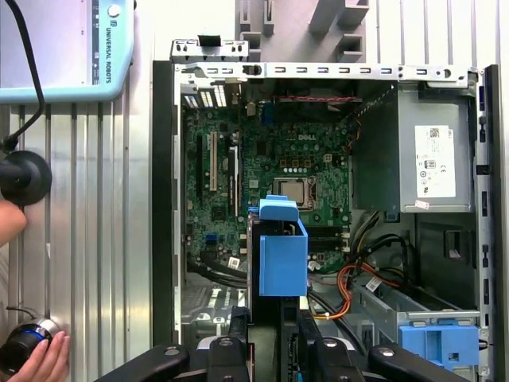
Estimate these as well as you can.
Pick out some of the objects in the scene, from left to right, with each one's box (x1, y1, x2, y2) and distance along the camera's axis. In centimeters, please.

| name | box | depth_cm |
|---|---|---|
| black round knob | [0, 330, 44, 376] | 42.2 |
| black round knob | [0, 150, 52, 205] | 45.4 |
| green computer motherboard | [184, 109, 351, 272] | 40.0 |
| gray power supply unit | [352, 83, 473, 212] | 33.5 |

